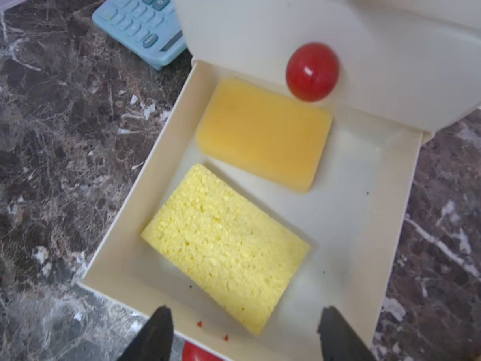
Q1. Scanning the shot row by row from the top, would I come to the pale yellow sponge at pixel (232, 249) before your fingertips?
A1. yes

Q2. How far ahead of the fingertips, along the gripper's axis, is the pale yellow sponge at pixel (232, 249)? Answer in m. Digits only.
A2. 0.107

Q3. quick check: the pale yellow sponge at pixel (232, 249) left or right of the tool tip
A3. left

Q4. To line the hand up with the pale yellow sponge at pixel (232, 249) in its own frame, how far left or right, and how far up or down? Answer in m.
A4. 0.011 to the left and 0.065 down

